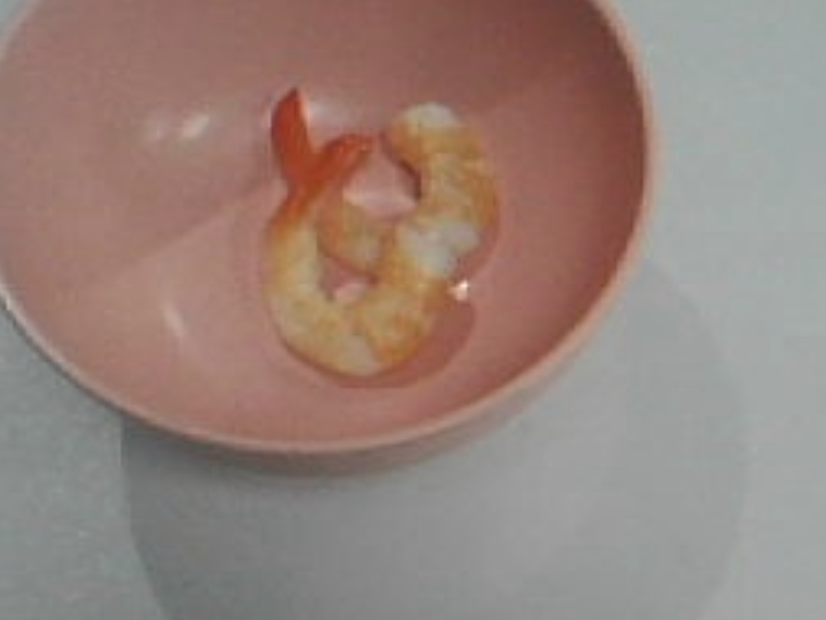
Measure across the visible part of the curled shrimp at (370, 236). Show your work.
True span: about 4.8 cm
Edges: (270, 232), (482, 241)
Span in pixels = sqrt((482 - 270)^2 + (241 - 232)^2) = 212 px
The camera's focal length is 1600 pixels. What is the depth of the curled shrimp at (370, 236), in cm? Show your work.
Distance from the camera = focal length * true span / span in pixels = 1600 * 4.8 / 212 = 36.2 cm
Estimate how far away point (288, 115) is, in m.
0.365
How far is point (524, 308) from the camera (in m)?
0.353
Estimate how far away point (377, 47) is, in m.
0.367
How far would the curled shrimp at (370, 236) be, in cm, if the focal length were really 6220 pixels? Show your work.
Distance from the camera = focal length * true span / span in pixels = 6220 * 4.8 / 212 = 140.8 cm
